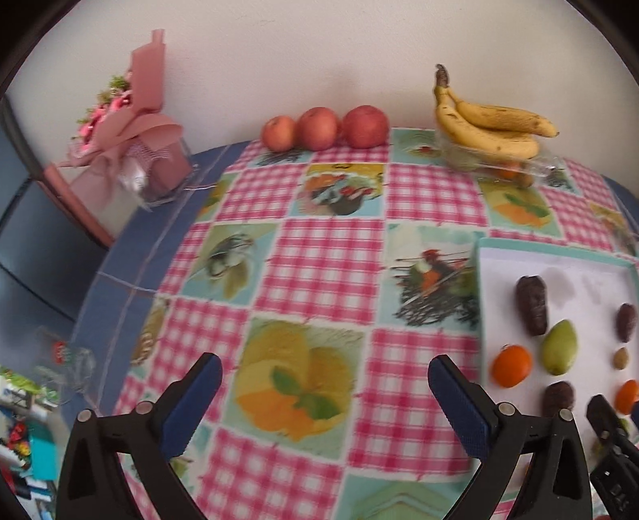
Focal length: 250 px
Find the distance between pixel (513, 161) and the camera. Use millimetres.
233

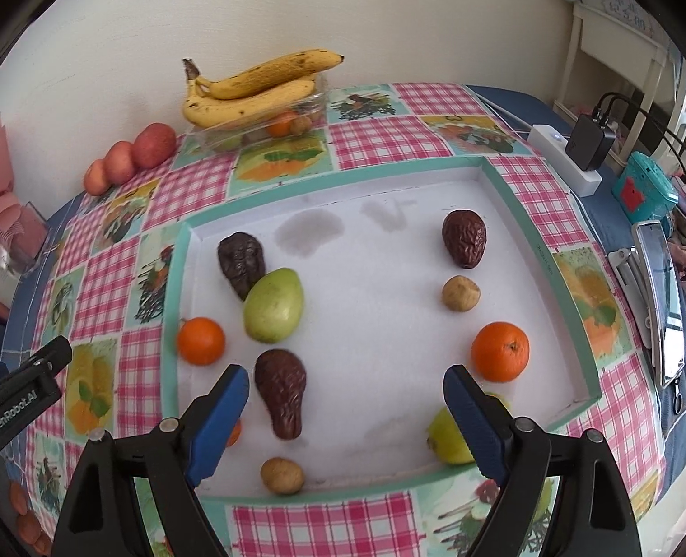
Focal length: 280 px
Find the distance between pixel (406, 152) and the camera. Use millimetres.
268

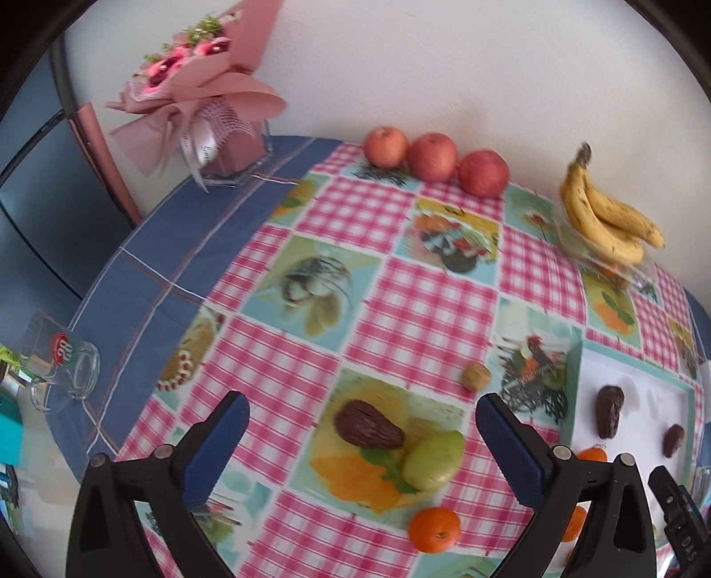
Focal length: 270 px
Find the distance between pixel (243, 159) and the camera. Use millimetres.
369

